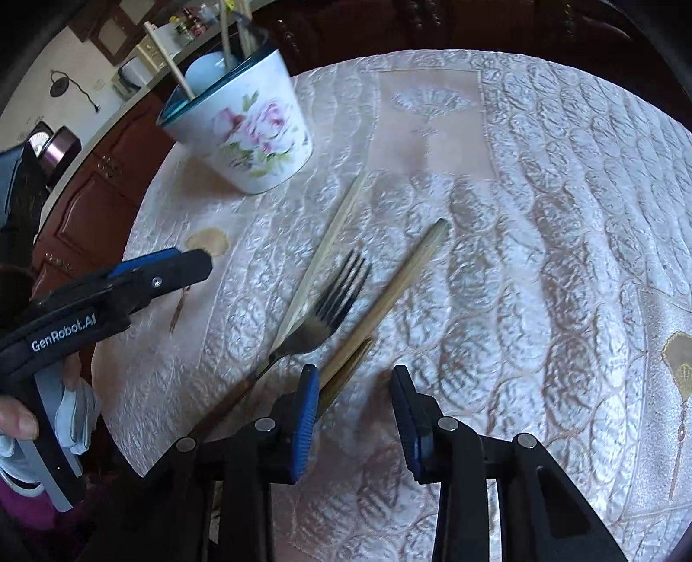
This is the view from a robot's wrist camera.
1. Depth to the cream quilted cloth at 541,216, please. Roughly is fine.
About 12 cm.
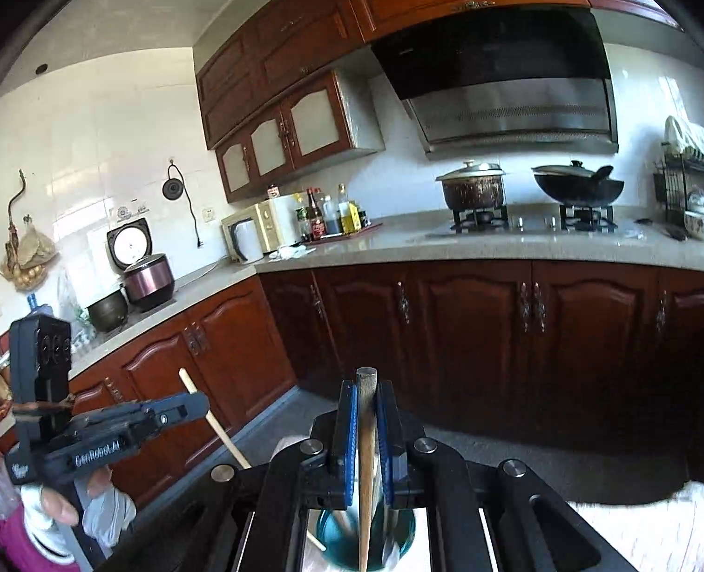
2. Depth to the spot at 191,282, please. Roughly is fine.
About 139 cm.
